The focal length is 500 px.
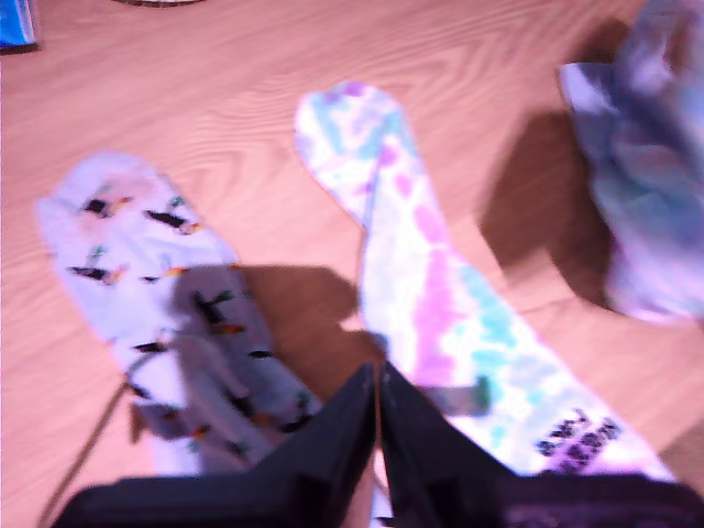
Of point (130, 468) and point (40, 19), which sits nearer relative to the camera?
point (130, 468)

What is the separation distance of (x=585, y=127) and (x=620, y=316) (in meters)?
0.14

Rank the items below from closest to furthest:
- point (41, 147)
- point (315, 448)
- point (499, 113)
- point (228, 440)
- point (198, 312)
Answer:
1. point (315, 448)
2. point (228, 440)
3. point (198, 312)
4. point (41, 147)
5. point (499, 113)

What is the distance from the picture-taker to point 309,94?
0.34 metres

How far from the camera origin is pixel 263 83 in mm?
343

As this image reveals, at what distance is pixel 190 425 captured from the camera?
23.7cm

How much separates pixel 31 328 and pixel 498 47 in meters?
0.36

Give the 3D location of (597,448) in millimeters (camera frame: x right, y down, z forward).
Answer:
(131, 98, 276)

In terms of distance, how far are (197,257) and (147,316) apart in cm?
3.9

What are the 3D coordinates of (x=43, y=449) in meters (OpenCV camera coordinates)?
(-0.164, 0.093, 0.259)

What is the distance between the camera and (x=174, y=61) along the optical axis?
34.2 cm

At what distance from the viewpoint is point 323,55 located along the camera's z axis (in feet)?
1.16

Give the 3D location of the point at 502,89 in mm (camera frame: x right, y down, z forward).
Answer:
(102, -130, 359)

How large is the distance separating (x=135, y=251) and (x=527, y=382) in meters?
0.23

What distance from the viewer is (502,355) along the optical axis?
291mm

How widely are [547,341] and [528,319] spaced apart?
17 millimetres

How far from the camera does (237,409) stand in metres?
0.23

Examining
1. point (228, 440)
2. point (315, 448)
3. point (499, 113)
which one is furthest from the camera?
point (499, 113)

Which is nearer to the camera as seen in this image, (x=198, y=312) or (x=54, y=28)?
(x=198, y=312)

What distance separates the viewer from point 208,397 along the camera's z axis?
23.0 centimetres

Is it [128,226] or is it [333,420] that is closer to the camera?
[333,420]

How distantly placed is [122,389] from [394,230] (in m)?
0.17

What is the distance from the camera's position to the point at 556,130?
351 mm
